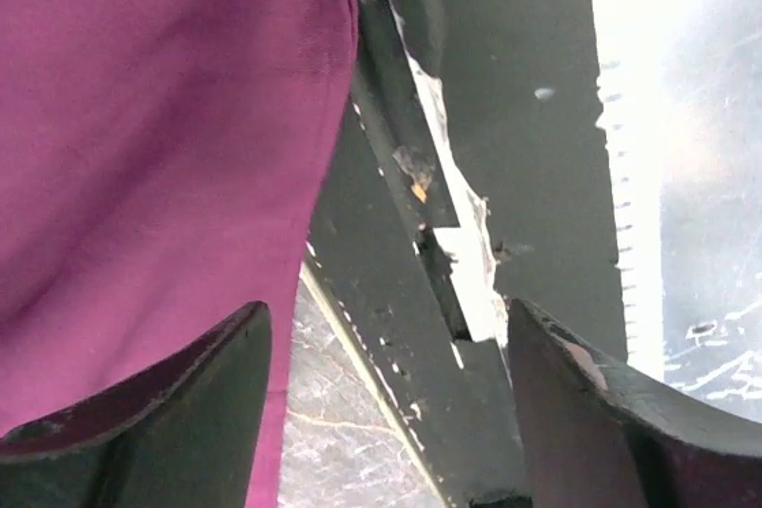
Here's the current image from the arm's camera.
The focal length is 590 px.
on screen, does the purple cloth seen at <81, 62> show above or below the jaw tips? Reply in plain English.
In the photo, the purple cloth seen at <81, 62> is above the jaw tips.
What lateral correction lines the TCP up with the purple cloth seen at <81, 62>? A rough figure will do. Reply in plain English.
9 centimetres to the left, approximately.
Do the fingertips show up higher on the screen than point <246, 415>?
Yes.
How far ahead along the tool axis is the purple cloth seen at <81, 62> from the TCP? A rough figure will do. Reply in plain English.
About 7 centimetres, forward only.
